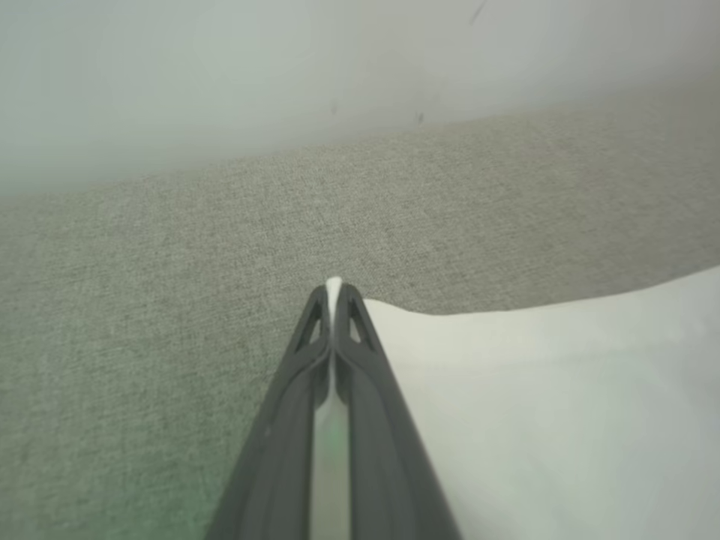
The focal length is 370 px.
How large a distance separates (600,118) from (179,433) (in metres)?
0.297

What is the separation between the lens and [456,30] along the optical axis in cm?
33.6

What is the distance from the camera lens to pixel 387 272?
0.449 ft

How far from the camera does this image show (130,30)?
24.5 cm

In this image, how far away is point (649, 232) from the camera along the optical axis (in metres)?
0.175

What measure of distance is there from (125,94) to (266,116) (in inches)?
4.51

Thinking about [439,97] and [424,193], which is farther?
[439,97]

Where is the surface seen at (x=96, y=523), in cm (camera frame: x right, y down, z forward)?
(-6.3, 6.1, 7.7)

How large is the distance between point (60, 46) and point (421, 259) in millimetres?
292

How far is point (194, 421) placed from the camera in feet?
0.312

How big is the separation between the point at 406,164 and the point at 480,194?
0.038 metres

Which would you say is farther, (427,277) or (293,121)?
(293,121)

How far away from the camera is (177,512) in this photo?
82 mm

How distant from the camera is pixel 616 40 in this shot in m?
0.405

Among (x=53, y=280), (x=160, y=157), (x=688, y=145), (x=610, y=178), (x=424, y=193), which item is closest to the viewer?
(x=53, y=280)

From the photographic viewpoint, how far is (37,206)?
0.473ft

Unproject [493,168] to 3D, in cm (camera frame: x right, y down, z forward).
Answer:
(6.7, -5.1, 19.1)

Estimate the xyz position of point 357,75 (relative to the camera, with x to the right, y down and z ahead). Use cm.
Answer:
(-0.3, -17.5, 33.4)

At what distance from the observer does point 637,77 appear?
1.491ft

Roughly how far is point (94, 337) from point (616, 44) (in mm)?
537

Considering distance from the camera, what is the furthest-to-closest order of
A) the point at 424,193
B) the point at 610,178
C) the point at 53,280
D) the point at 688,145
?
the point at 688,145 → the point at 610,178 → the point at 424,193 → the point at 53,280

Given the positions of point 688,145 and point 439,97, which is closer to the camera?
point 688,145

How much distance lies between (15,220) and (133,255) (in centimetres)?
6.2
